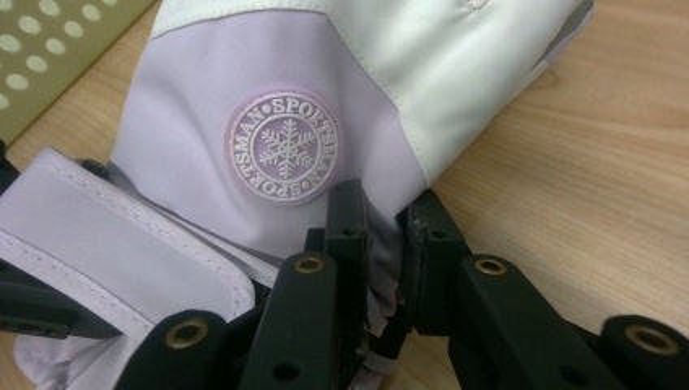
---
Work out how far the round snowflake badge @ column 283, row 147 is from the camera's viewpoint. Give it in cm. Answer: Depth: 8.3 centimeters.
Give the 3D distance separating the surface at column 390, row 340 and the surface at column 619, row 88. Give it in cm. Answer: They're about 14.0 centimeters apart.
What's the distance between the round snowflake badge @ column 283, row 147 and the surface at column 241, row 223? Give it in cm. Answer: 2.1 centimeters
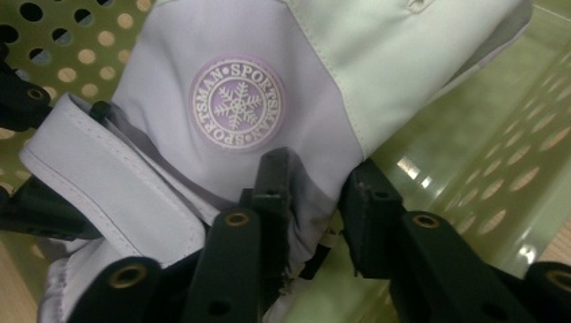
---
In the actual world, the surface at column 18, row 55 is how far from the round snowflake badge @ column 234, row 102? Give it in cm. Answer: The distance is about 13.7 centimeters.
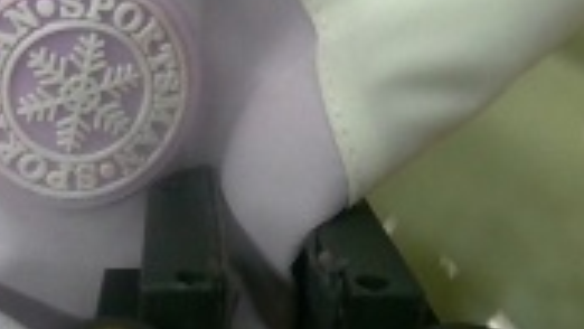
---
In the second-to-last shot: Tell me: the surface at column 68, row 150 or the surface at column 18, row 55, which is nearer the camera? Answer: The surface at column 68, row 150 is in front.
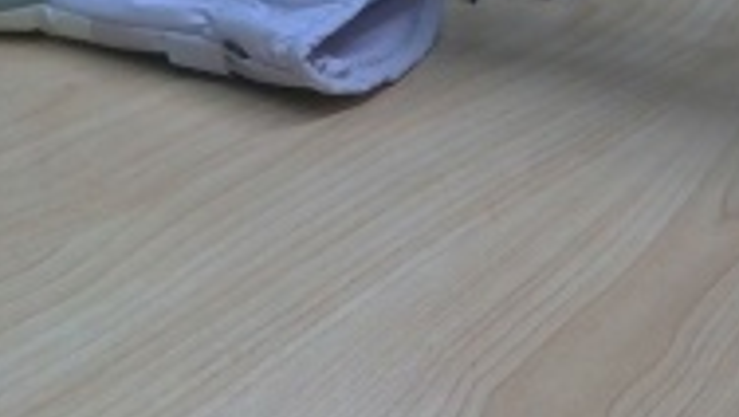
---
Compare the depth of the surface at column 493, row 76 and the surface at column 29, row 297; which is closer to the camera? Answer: The nearer one is the surface at column 29, row 297.
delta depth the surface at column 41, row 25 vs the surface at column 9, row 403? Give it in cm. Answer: I'd say 18.0 centimeters.
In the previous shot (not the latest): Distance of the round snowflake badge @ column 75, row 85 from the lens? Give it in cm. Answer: It's 8.2 centimeters away.
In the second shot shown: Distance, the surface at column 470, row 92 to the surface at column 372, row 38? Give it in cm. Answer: roughly 10.4 centimeters
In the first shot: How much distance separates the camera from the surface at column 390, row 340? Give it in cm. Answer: That's 10.0 centimeters.
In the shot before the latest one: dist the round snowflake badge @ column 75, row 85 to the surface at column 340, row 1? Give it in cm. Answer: Approximately 3.2 centimeters.
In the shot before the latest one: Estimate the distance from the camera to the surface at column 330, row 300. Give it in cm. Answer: Maybe 8.0 centimeters.
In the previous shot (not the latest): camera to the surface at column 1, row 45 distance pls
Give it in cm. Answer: The surface at column 1, row 45 sits about 7.9 centimeters away.
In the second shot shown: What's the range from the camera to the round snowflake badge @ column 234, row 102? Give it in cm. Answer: Estimated at 8.6 centimeters.
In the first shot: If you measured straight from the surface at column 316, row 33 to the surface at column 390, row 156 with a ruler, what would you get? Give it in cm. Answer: 3.3 centimeters or so.
